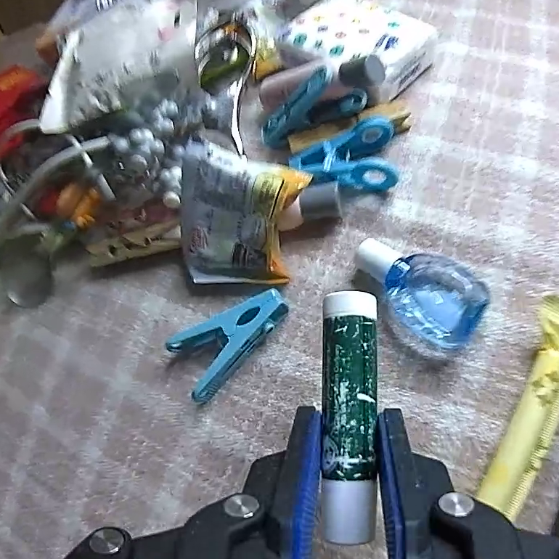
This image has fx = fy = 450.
After rotating the image 180 degrees, does the blue peg appear to the left of the yellow strip? no
If a card slides sideways across the lens and the blue peg is still visible after the yellow strip is hidden, which side did the card come from, right or left? right
Suppose you tipped the photo onto its side so its top edge faced right. Which of the blue bottle at x=435, y=292 or the yellow strip would sit nearer the left edge? the yellow strip
Reading the photo row by row from the bottom, which of the yellow strip or the blue bottle at x=435, y=292 would you reach first? the yellow strip
